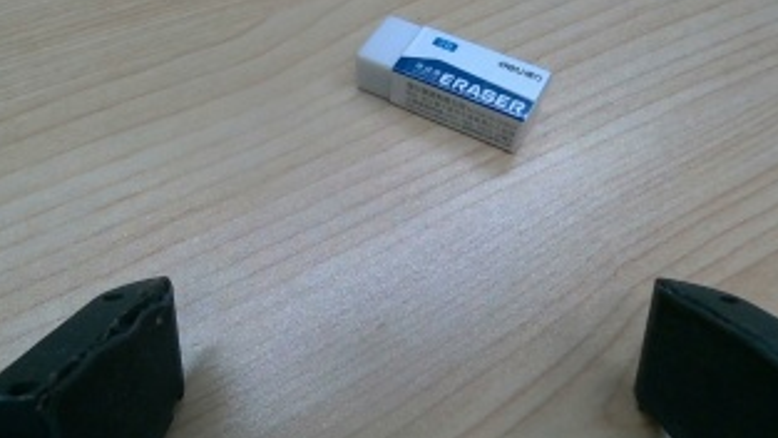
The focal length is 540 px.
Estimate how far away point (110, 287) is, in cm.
11.0
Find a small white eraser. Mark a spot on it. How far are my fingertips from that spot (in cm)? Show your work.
Where the fingertips would meet: pixel (401, 310), depth ≈ 11.4 cm
Small white eraser: pixel (458, 83), depth ≈ 12.2 cm
Forward = object depth - fingertip depth = 12.2 - 11.4 = 0.8 cm
Right of the fingertips ≈ 1.4 cm
Down from the fingertips ≈ -5.1 cm
Straight-line distance = √(forward² + right² + down²) = √(0.8² + 1.4² + (-5.1)²) = 5.3 cm
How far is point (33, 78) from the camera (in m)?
0.138
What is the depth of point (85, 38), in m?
0.145
